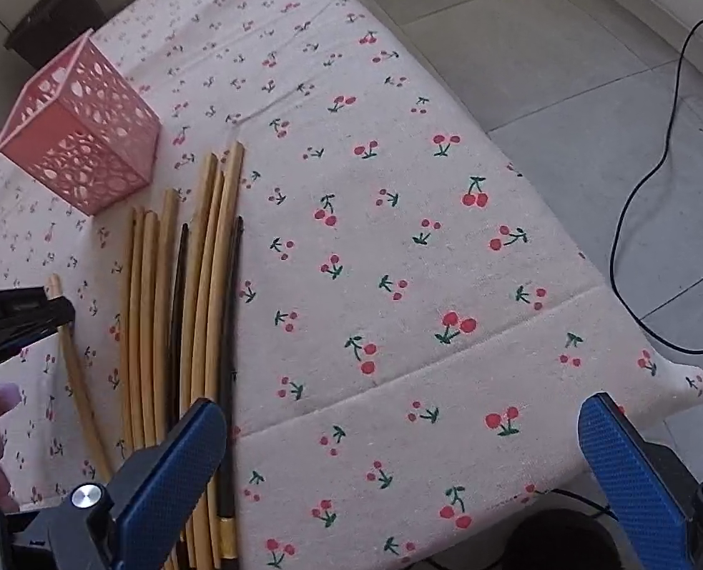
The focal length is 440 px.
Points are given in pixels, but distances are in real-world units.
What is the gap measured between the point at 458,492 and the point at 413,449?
2.6 cm

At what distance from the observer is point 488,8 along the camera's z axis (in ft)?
2.031

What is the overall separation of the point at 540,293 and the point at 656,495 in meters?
0.122

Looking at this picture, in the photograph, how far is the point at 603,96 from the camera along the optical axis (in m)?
0.490

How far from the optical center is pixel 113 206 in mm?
292

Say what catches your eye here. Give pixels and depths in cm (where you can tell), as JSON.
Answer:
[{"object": "dark bin", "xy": [53, 16]}, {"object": "pink perforated holder", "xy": [82, 138], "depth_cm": 23.0}, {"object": "black cable", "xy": [621, 222]}]

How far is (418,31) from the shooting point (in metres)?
0.637

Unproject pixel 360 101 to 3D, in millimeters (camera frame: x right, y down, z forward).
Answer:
(3, -110, 249)

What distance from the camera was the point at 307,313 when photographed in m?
0.208

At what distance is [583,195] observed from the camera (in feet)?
1.484

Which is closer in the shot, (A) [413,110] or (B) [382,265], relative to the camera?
(B) [382,265]

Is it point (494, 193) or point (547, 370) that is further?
point (494, 193)

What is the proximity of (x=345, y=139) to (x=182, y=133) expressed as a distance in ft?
0.451

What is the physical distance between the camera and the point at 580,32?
1.788 feet

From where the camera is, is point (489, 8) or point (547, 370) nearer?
point (547, 370)

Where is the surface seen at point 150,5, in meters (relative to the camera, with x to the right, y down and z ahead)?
(-0.264, -0.345, 0.430)

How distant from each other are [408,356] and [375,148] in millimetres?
115

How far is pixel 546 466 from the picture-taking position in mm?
151
